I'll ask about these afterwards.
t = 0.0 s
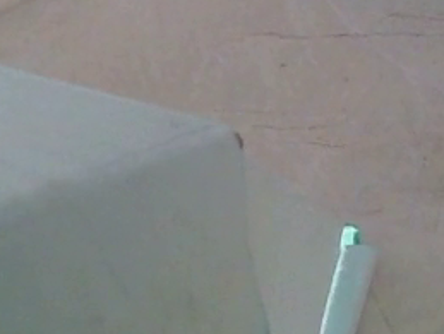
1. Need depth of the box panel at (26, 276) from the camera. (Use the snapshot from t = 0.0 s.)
Roughly 4 centimeters
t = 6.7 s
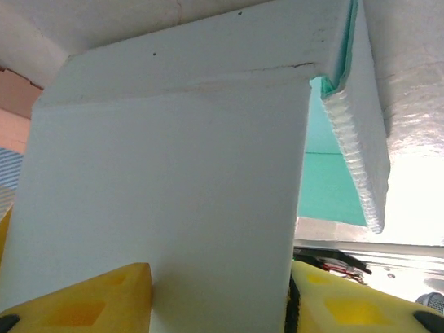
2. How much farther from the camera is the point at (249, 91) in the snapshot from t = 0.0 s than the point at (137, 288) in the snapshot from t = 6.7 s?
14 centimeters
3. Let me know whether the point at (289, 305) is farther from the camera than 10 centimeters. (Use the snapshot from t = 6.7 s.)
No
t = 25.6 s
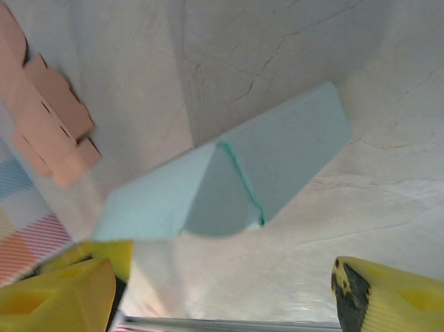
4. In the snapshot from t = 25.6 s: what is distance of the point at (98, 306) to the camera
Roughly 8 centimeters
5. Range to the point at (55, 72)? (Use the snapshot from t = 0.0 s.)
Roughly 25 centimeters
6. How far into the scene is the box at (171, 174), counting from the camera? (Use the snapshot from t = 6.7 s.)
Roughly 10 centimeters
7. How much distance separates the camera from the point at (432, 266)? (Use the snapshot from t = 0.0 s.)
Roughly 19 centimeters
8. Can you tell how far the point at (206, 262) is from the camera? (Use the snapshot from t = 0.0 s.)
Roughly 7 centimeters
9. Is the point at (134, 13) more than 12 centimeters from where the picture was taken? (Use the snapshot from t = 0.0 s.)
Yes
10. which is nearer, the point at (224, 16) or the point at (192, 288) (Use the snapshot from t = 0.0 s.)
The point at (192, 288)
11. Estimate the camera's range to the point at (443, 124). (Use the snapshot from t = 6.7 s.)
Roughly 13 centimeters
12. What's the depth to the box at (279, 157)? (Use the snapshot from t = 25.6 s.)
Roughly 13 centimeters
